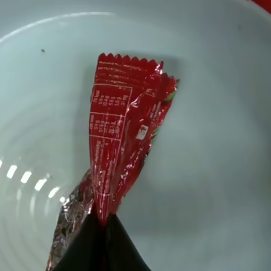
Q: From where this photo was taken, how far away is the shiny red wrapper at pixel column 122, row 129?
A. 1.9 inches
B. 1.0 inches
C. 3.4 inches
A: C
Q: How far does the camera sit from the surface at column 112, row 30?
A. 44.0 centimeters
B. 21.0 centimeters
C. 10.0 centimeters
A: C
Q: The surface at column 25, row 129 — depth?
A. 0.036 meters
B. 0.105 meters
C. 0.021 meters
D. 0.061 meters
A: B
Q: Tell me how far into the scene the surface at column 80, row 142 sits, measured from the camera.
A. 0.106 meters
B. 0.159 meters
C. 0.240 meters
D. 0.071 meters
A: A
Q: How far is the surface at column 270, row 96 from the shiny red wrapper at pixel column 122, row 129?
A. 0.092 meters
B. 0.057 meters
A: B
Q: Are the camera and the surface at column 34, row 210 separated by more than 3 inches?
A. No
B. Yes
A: B
